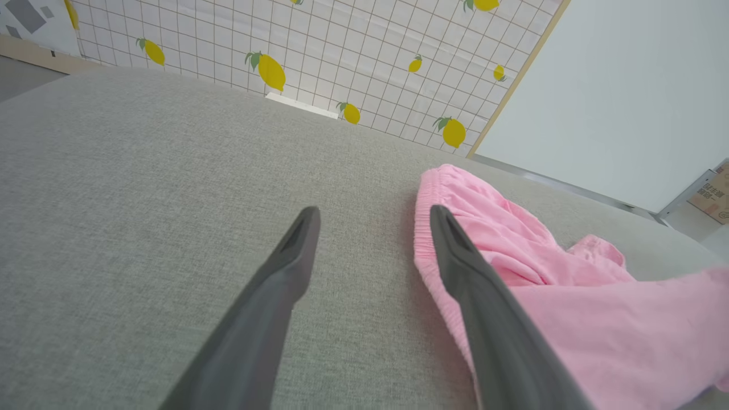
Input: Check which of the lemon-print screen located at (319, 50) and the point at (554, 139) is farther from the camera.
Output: point at (554, 139)
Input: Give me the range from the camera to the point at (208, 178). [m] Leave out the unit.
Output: 0.213
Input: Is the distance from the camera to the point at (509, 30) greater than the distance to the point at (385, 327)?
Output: Yes
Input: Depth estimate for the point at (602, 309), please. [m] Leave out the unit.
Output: 0.174
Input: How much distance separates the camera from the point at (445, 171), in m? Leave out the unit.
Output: 0.248
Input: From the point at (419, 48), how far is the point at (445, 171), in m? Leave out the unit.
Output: 0.619
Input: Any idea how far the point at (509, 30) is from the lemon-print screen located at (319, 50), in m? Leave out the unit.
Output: 0.498
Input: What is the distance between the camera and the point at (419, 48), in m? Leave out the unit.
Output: 0.738
